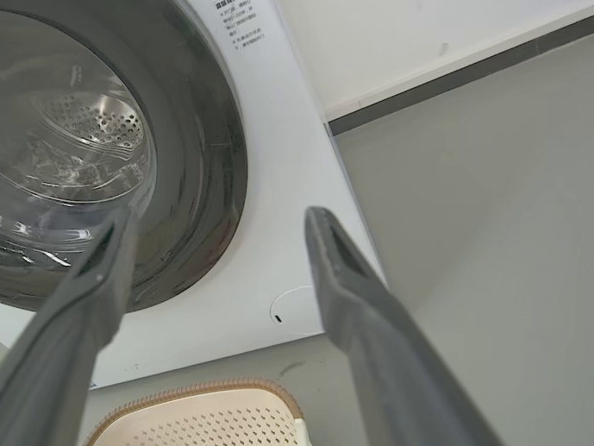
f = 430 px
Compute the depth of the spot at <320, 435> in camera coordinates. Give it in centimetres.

60.5 cm

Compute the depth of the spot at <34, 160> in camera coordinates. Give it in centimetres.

49.3 cm

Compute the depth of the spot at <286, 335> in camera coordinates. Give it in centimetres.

67.5 cm

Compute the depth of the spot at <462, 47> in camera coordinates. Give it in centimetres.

102.0 cm

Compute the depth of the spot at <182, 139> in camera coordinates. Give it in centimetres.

40.0 cm

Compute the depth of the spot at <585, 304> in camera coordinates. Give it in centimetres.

62.4 cm

